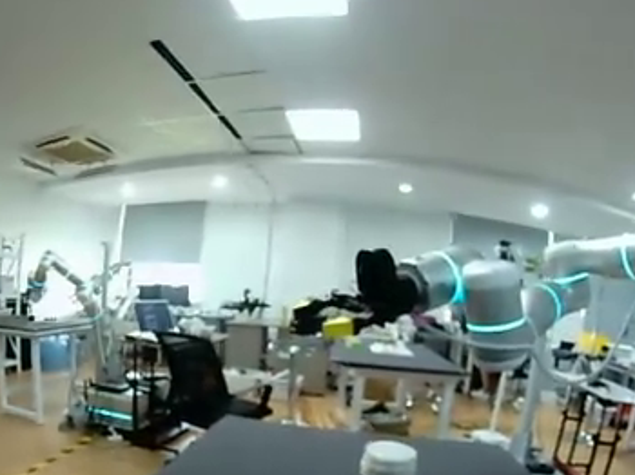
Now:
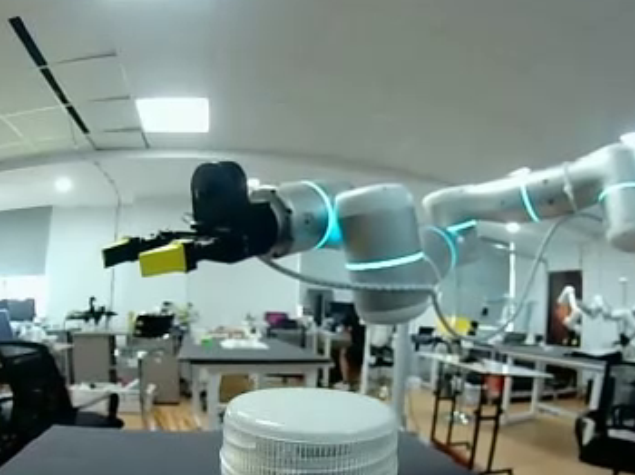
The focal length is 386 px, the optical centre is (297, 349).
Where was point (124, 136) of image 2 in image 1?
[277, 142]
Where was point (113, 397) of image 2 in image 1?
[267, 389]
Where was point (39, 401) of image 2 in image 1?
[194, 384]
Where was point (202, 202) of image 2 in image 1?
[363, 277]
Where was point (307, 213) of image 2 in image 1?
[440, 282]
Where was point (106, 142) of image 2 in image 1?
[259, 147]
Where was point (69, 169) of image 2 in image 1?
[223, 169]
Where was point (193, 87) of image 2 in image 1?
[341, 102]
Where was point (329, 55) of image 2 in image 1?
[466, 74]
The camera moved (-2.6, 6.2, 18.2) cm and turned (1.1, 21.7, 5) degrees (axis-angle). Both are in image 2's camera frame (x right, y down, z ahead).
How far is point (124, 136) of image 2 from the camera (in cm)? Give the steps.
Match in image 1: (277, 142)
Lens distortion: too large to triangulate
Depth by eye ≈ 265.3 cm
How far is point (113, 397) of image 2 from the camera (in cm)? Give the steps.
Match in image 1: (267, 389)
Lens distortion: too large to triangulate
Depth by eye ≈ 162.5 cm
